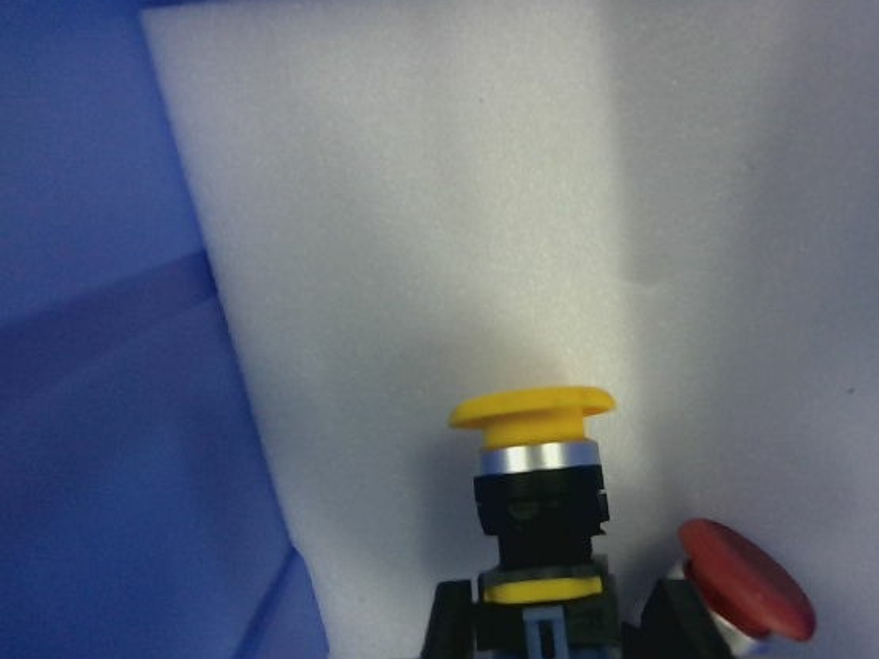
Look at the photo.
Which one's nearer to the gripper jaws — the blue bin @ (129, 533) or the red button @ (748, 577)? the red button
